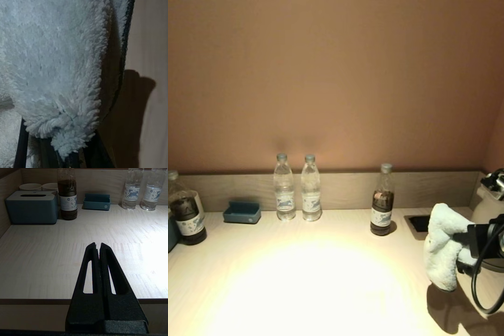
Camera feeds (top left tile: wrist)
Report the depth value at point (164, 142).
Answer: ~0.302 meters
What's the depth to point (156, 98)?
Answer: ~0.317 meters
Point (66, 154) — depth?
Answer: ~0.093 meters
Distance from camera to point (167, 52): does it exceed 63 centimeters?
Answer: no
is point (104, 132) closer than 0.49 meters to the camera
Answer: yes
